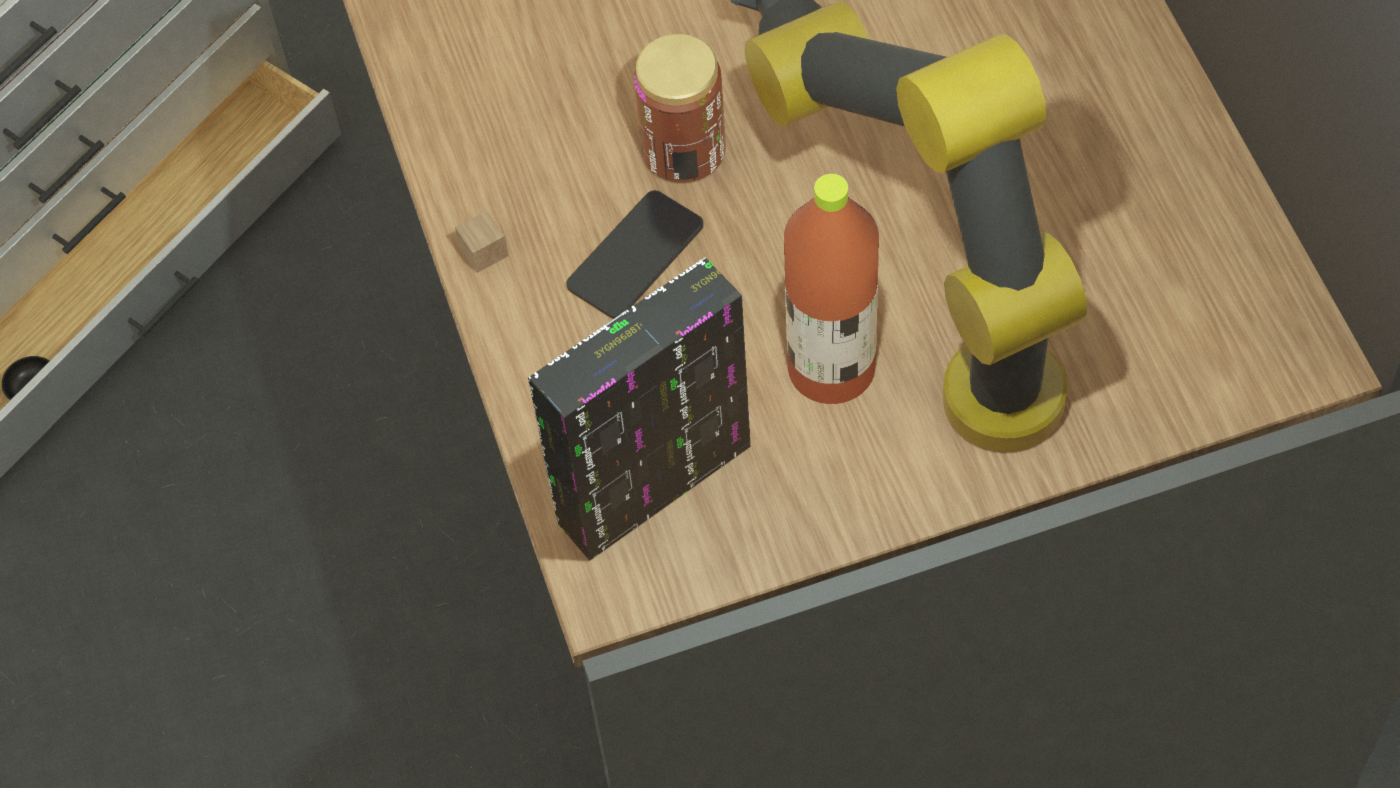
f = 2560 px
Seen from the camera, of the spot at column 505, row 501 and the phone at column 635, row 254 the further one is the spot at column 505, row 501.
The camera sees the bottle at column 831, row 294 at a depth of 2.37 metres.
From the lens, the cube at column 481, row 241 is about 2.61 metres away.
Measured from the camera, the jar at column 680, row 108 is 2.57 metres away.
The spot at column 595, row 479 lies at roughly 2.35 metres from the camera.
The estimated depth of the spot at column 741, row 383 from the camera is 2.41 metres.
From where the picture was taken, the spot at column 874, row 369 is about 2.55 metres away.
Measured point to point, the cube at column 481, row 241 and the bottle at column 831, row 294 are 0.43 metres apart.
